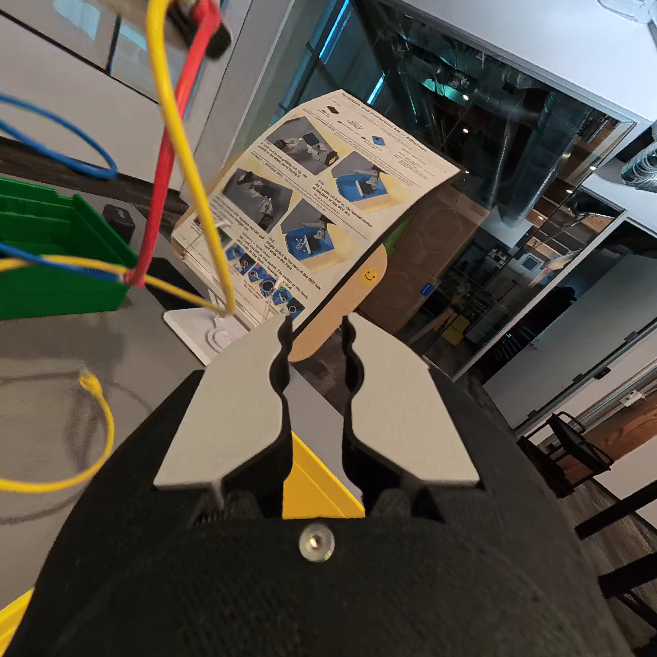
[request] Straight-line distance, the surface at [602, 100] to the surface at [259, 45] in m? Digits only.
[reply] 2.76
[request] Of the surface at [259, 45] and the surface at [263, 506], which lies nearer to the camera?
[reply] surface at [263, 506]
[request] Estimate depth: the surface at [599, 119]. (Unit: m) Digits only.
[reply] 2.84
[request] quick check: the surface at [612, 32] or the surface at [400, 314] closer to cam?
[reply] surface at [612, 32]
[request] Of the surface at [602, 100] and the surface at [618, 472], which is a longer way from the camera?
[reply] surface at [618, 472]
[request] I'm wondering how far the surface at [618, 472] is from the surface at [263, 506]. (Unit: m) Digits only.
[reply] 5.25
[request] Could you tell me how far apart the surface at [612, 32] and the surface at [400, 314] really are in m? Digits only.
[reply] 2.30
